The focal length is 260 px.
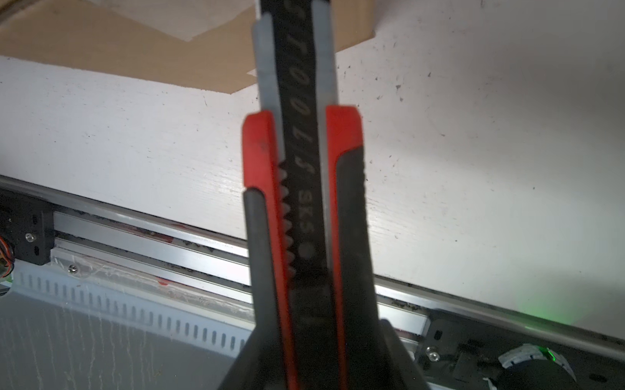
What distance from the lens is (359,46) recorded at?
0.204m

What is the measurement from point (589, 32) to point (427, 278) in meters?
0.220

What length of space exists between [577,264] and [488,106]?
15.5 centimetres

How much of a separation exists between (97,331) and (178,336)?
10.7 centimetres

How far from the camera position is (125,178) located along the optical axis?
27.3 centimetres

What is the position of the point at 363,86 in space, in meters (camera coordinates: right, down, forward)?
(0.043, -0.086, 0.212)

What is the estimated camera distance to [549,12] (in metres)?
0.177

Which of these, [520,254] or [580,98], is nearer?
[580,98]

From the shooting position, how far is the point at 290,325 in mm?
64

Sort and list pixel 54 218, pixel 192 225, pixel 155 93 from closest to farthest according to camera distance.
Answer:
pixel 155 93 → pixel 192 225 → pixel 54 218

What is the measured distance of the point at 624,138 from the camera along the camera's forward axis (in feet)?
0.616

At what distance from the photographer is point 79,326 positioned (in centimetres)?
33.3

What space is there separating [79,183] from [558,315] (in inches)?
19.26

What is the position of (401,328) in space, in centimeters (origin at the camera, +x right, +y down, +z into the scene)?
(9.0, 12.6, 26.1)

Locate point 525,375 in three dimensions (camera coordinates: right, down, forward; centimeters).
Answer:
(18.1, 14.3, 21.5)

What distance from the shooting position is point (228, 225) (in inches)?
10.49

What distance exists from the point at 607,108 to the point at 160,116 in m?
0.375

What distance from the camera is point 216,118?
241 mm

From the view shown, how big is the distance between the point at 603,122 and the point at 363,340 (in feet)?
0.861

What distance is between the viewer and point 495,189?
21.4 centimetres

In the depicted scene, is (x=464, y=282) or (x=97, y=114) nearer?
(x=464, y=282)

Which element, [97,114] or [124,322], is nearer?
[97,114]

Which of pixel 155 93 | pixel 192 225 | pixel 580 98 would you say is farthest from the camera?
pixel 192 225
